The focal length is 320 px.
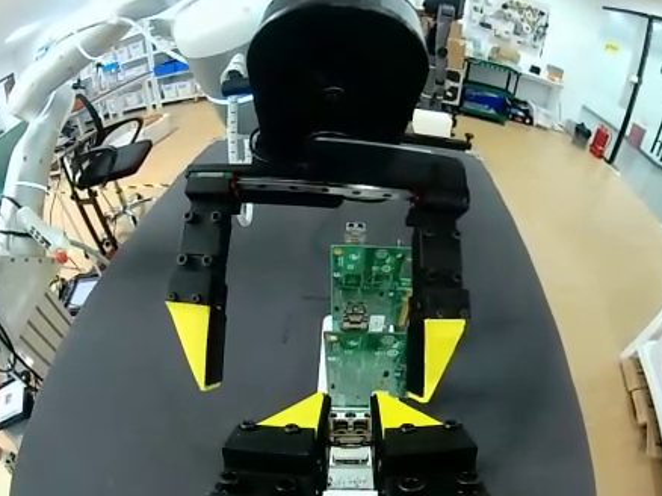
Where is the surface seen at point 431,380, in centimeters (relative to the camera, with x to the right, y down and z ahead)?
(4.0, 5.2, 11.5)

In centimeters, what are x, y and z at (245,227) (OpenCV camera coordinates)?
(-13.6, -3.4, 49.6)

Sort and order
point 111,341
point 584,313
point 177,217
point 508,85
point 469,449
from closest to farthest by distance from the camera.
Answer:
point 469,449, point 111,341, point 177,217, point 584,313, point 508,85

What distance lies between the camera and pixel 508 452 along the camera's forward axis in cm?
22.4

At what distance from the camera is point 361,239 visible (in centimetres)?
23.4

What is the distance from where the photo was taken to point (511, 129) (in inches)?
123.21

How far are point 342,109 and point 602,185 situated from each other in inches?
137.49

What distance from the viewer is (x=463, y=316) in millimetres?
120

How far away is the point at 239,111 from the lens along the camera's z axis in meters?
0.256

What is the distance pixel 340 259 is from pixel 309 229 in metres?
0.256

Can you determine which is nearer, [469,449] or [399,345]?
[469,449]

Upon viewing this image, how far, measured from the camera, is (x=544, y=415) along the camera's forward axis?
0.808ft

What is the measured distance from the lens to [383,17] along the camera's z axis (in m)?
0.079

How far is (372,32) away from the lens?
84 millimetres

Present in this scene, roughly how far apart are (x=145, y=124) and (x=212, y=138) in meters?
0.910

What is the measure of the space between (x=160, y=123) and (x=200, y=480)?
348.9 centimetres

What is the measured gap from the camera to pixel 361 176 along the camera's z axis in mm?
141

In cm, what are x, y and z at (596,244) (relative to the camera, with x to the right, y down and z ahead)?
(178.3, -8.0, 162.4)

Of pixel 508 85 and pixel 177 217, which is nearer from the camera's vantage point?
pixel 177 217

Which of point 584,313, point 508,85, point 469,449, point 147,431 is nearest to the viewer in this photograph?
point 469,449

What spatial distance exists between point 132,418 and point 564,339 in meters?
1.563

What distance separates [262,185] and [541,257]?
6.065 feet
